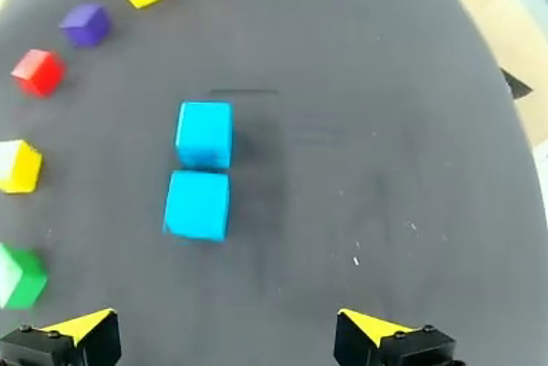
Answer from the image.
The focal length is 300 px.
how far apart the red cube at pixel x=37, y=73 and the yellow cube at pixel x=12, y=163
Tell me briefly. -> Roughly 84mm in a straight line.
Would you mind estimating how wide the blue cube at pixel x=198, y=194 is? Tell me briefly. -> That'd be about 32mm.
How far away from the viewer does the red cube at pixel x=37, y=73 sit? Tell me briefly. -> Looks like 188mm.
